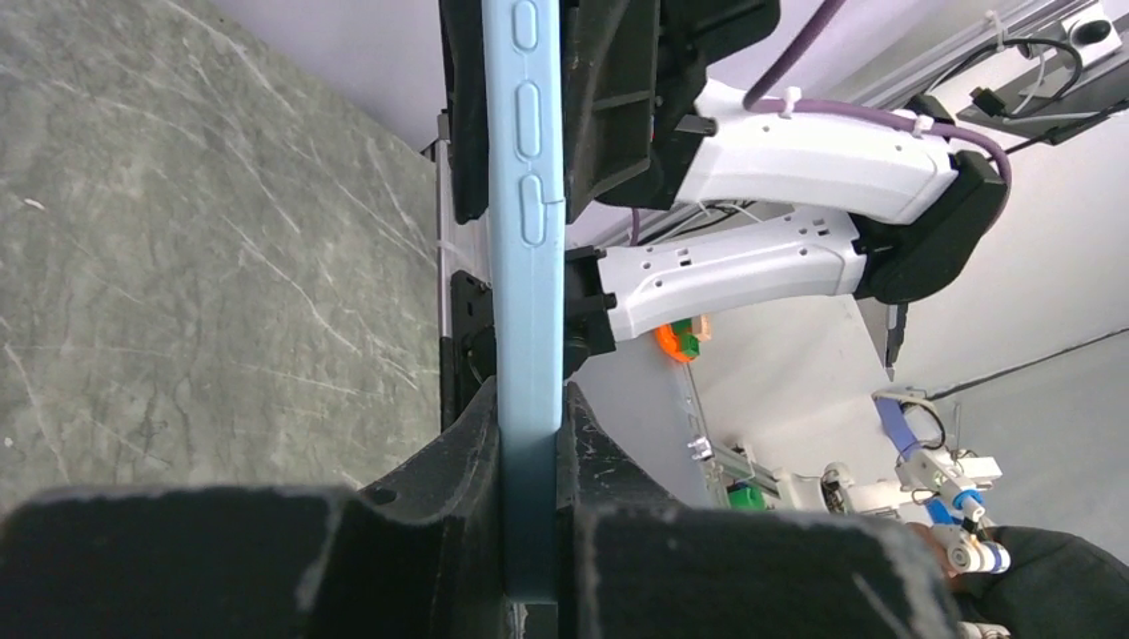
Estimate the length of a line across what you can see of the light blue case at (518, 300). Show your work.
Real size ≈ 1.2 cm
Edges: (494, 301), (562, 299)
Size in pixels = √((562 − 494)² + (301 − 299)²) = 68 px
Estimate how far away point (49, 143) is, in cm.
31.8
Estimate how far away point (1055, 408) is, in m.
2.097
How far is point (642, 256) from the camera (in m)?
0.453
